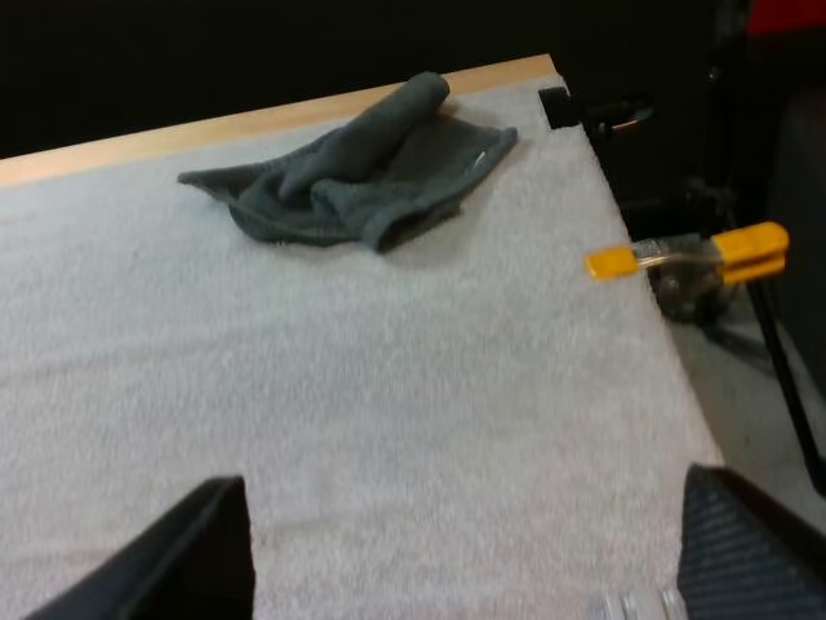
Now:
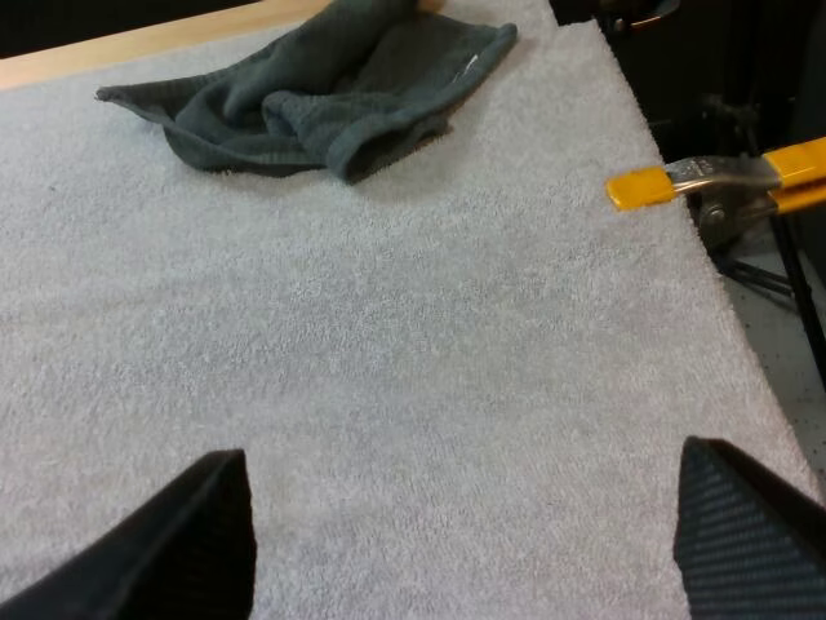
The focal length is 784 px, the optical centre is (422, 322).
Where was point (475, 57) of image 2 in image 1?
[483, 154]
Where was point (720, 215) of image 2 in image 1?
[676, 284]
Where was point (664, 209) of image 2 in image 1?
[629, 279]
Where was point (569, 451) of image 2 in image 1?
[550, 465]
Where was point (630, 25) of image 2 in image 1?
[611, 128]
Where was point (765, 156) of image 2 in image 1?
[713, 238]
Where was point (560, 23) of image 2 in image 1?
[553, 127]
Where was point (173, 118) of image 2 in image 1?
[237, 198]
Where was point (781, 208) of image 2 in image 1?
[726, 281]
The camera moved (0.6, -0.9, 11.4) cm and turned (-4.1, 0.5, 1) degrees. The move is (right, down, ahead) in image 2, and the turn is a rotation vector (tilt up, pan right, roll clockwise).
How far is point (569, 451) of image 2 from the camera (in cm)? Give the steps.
In image 1: (550, 465)
Lens distortion: small
Corrected for the turn = (550, 465) rotated by (4.1, -0.5, -1) degrees = (544, 405)
Disparity in y = 405 - 451 = -46 px
Pixels from centre = 405 - 322 = 83 px
Depth = (focal length * move down - pixels from centre * move ahead) / disparity = (784 * (-0.9) - 83 * 11.4) / (-46) = (-705.6 - 946.2) / (-46) = -1651.8 / (-46) = 35.9 cm
